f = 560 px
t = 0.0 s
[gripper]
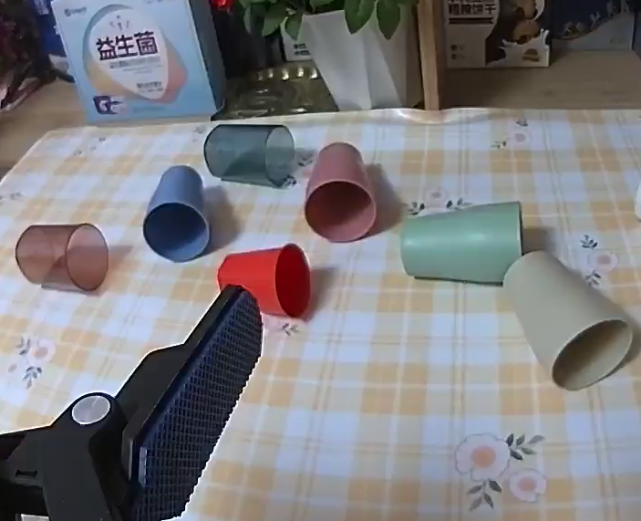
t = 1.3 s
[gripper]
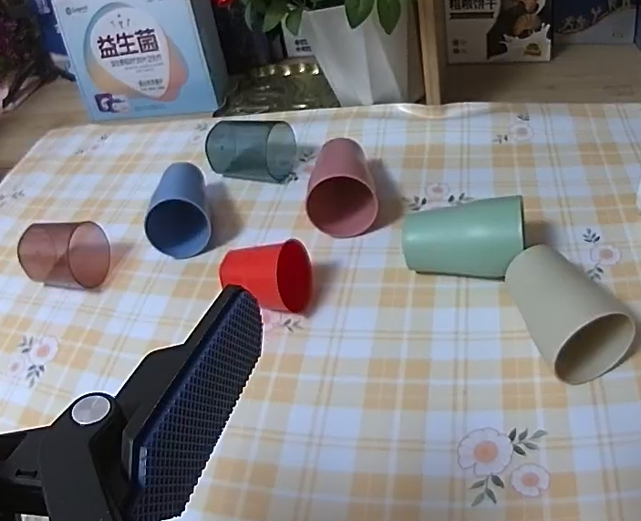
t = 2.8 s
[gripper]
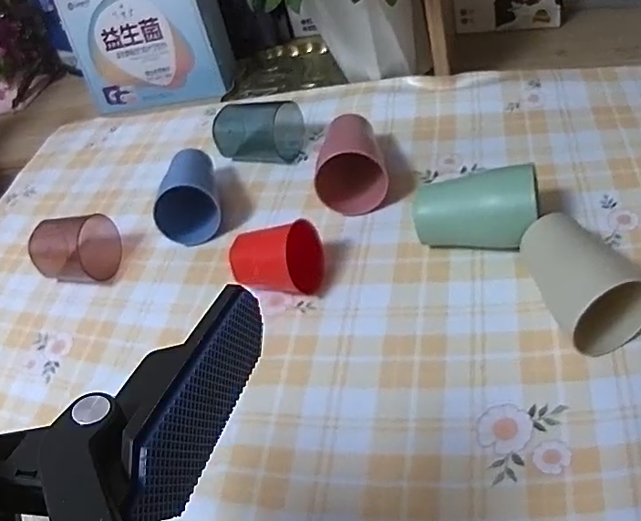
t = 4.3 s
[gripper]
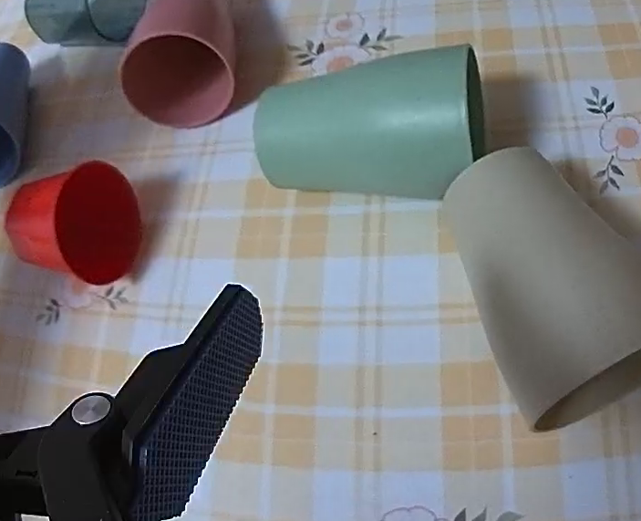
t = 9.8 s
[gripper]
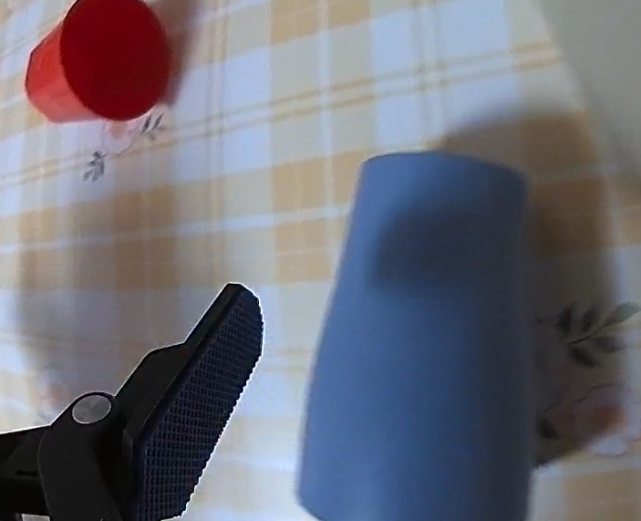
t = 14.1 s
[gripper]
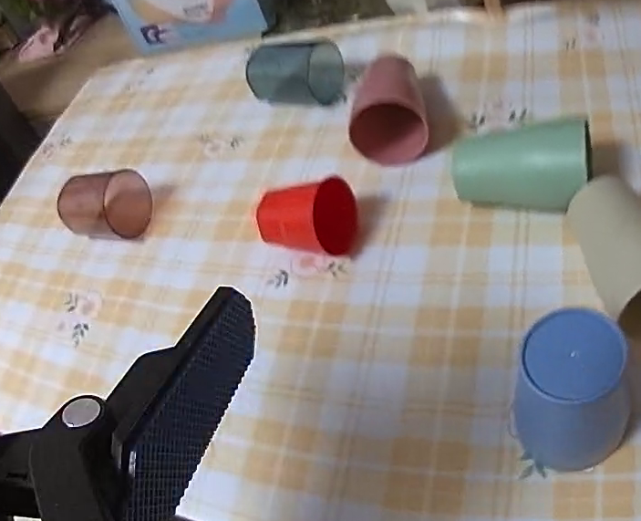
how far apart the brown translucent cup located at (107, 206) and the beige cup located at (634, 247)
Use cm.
46.7 cm

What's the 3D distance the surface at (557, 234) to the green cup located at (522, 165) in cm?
6.4 cm

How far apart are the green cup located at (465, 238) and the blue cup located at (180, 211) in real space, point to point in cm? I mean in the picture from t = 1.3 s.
32.0 cm

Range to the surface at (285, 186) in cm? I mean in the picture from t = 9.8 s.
23.4 cm

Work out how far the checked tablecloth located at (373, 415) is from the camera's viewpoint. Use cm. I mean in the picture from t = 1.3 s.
42.5 cm

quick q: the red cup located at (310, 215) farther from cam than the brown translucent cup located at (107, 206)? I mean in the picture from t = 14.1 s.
no

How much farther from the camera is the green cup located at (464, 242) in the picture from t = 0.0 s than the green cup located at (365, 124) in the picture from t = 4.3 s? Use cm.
22.6 cm

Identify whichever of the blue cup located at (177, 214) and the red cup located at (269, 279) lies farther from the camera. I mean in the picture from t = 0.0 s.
the blue cup

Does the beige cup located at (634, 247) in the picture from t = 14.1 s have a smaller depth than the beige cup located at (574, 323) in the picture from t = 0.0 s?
yes

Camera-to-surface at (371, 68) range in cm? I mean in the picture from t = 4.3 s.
24.6 cm

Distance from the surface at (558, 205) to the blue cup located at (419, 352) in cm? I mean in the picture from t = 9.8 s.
8.1 cm

